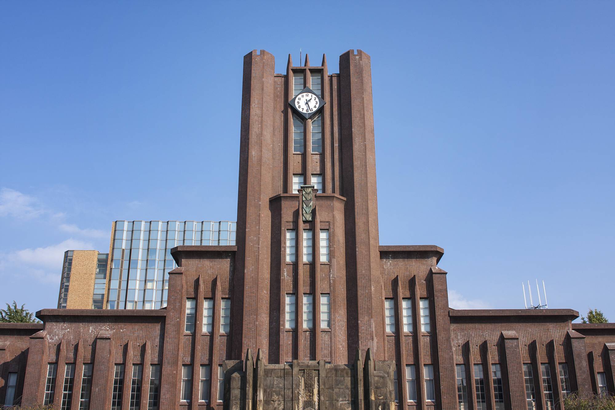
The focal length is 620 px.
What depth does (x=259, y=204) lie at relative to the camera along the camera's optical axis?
3947cm

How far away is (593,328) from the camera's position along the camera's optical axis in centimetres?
3884

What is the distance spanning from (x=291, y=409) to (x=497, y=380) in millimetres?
14138

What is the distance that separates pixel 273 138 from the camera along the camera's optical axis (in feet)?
138

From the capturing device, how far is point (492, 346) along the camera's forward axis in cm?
3778

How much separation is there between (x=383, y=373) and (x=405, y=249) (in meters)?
10.2

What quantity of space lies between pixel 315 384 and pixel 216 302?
32.9 feet

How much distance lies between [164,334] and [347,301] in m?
11.2

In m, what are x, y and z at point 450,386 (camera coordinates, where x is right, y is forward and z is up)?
(8.40, 36.38, -10.61)

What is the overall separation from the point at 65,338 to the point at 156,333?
18.7 feet

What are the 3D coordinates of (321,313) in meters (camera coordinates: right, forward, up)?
(0.82, 37.31, -6.54)

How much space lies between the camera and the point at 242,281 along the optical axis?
37812mm

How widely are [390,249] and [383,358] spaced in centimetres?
679

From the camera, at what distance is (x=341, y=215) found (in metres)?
39.7

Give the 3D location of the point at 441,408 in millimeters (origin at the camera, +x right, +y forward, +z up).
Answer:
(7737, 35875, -11760)

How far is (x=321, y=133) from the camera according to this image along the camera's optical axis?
42.3 metres

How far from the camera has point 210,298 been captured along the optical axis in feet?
126

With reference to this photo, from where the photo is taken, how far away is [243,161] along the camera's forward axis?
4091cm
